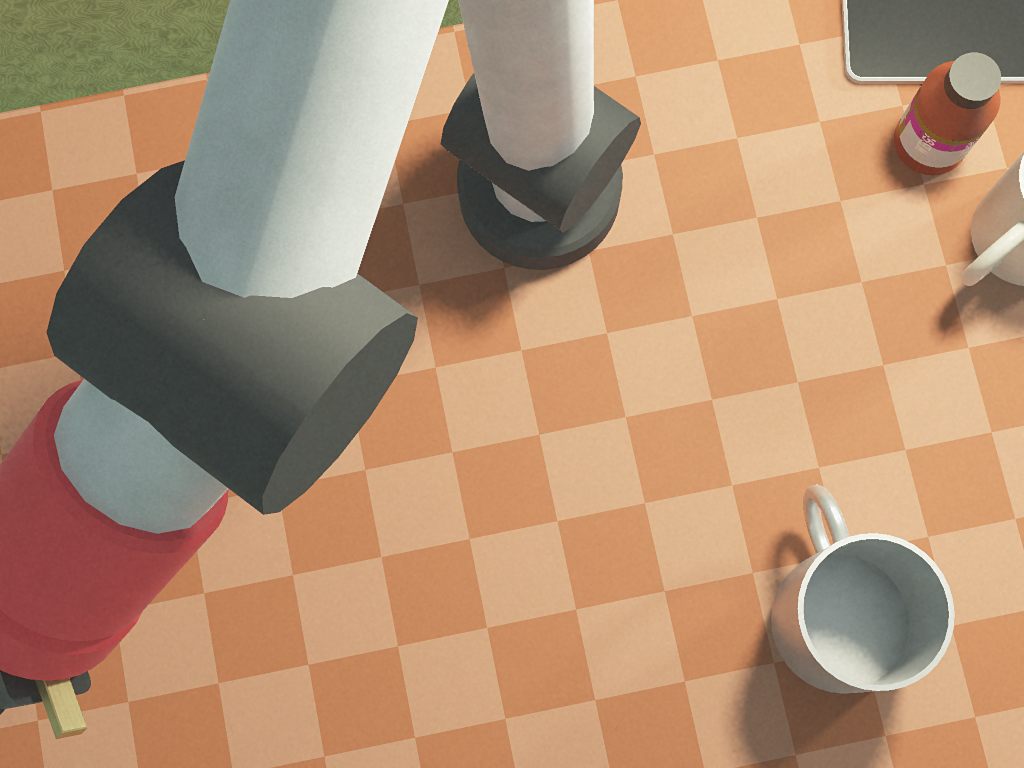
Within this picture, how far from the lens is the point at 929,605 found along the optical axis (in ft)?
2.915

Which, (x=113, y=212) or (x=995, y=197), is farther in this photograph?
(x=995, y=197)

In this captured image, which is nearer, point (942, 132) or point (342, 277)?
point (342, 277)

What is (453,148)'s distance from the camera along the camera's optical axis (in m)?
0.891

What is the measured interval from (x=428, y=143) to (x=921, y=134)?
310 millimetres

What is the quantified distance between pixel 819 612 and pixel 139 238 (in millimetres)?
589

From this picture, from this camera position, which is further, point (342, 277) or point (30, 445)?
point (30, 445)

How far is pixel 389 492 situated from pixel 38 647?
42.2cm

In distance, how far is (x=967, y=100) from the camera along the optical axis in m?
0.905

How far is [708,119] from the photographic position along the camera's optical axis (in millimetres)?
1011

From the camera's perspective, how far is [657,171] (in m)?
1.004

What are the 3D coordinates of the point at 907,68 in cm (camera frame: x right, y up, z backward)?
(25.6, 20.4, -100.9)

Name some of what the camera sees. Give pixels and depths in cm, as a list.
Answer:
- bottle (949, 114): 92.4 cm

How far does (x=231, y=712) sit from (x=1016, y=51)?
650mm

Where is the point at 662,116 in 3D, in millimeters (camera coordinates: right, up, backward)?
(98, 174, -1012)

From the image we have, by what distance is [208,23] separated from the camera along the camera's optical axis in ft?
5.564

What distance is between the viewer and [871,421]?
968mm

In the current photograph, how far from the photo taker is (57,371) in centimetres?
98.0
